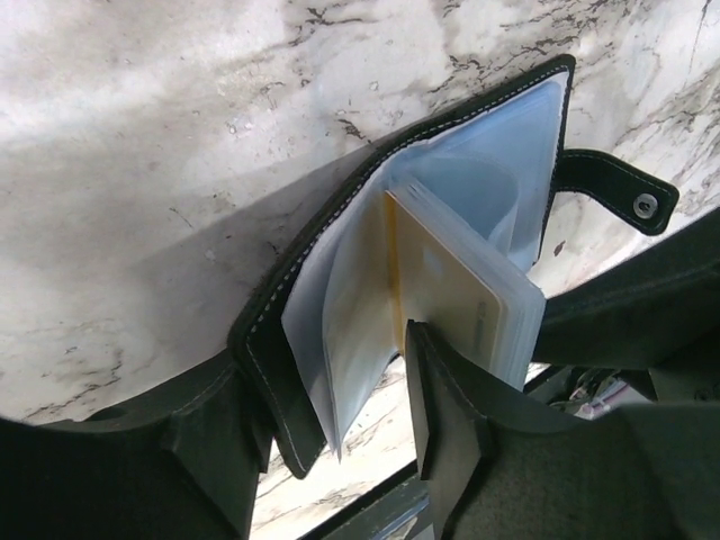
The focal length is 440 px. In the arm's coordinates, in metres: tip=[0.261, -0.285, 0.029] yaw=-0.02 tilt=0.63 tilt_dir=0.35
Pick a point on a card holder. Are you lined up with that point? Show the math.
Card holder: pixel (259, 343)
Where the gripper would land if it went straight down: (343, 331)
Gap right in the picture ≈ -0.030 m
Gap up in the picture ≈ 0.018 m, ignoring height (the point only appears below the landing spot because of the viewpoint)
Picture right, in the arm's axes = (cos(yaw), sin(yaw)) = (cos(-0.02), sin(-0.02)) = (1.000, -0.020)
Picture up, in the arm's axes = (-sin(yaw), cos(yaw)) = (0.020, 1.000)
Move = gap right × picture right + gap up × picture up = -0.030 × (1.000, -0.020) + 0.018 × (0.020, 1.000) = (-0.030, 0.019) m
New position = tip + move = (0.261, -0.285) + (-0.030, 0.019) = (0.231, -0.266) m
Length of the move = √((-0.030)² + 0.019²) = 0.036 m
Lined up (within 0.02 m)? 0.036 ≥ 0.02, so no
